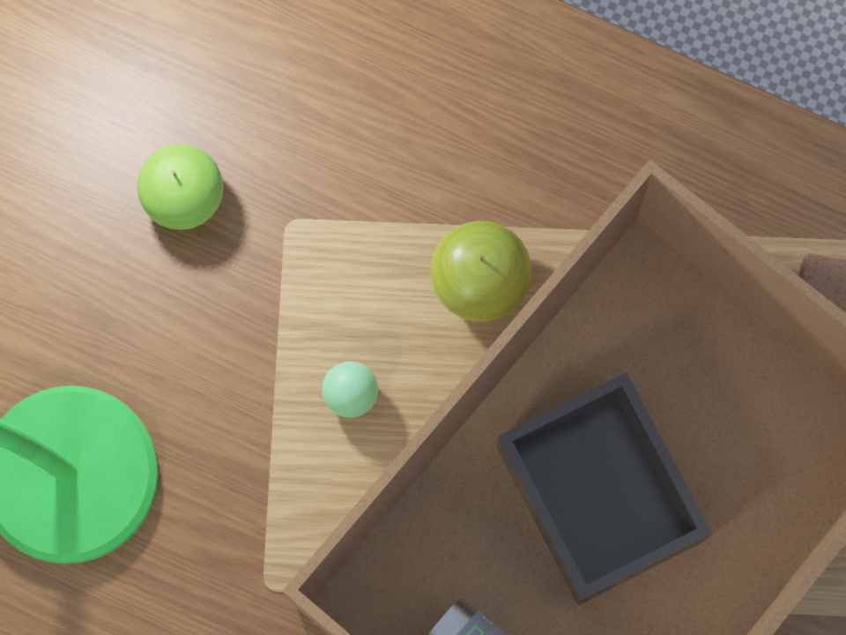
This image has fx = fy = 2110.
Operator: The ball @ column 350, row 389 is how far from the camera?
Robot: 1.48 meters
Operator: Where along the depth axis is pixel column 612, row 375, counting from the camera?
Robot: 1.52 meters
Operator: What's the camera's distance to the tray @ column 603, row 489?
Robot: 1.49 meters
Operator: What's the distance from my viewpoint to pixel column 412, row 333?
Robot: 1.53 meters
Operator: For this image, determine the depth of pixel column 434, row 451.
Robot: 1.48 meters
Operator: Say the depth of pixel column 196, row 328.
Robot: 1.53 meters
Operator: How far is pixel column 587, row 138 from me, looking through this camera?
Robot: 1.56 meters
